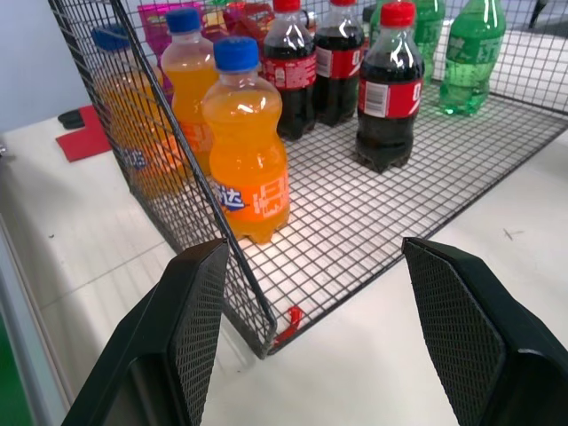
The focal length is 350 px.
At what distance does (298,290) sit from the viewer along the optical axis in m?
0.267

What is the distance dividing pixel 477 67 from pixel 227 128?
0.341 meters

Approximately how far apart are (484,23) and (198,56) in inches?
12.64

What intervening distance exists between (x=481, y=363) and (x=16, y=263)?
26.7 cm

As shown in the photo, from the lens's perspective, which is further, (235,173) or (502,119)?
(502,119)

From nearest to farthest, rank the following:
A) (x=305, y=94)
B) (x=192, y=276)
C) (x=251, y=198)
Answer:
(x=192, y=276) → (x=251, y=198) → (x=305, y=94)

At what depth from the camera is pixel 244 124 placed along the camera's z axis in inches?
9.27

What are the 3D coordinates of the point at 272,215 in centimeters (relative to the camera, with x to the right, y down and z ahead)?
(-1.2, -0.1, 28.4)

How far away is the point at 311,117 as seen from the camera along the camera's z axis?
423 millimetres

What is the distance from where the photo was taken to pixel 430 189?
348mm

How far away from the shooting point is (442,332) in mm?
81

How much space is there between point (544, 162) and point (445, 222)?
0.156 m

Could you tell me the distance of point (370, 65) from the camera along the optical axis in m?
0.313

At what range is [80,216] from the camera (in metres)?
0.351

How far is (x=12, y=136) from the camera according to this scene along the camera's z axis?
487 millimetres

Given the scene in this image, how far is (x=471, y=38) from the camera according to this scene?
1.294 ft

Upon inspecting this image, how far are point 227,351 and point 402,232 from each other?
0.175 meters

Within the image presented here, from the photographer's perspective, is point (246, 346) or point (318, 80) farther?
point (318, 80)

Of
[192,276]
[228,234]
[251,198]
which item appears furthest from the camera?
[251,198]

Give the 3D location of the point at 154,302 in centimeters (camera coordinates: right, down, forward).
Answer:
(-2.6, 1.7, 6.9)

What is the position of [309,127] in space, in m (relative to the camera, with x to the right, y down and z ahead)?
(0.028, -0.109, 0.429)

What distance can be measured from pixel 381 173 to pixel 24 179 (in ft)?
1.352
